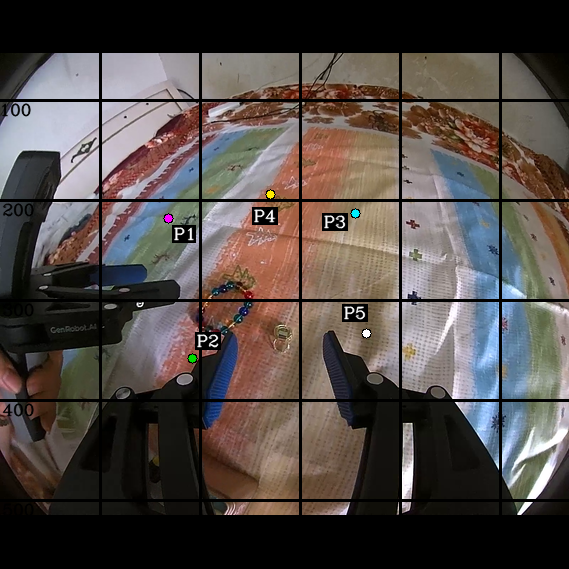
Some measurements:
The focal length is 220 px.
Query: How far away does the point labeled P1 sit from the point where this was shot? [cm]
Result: 33.6 cm
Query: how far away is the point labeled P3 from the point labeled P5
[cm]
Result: 16.4 cm
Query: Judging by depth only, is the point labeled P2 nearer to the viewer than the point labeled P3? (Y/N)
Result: Y
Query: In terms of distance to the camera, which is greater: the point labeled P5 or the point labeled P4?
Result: the point labeled P4
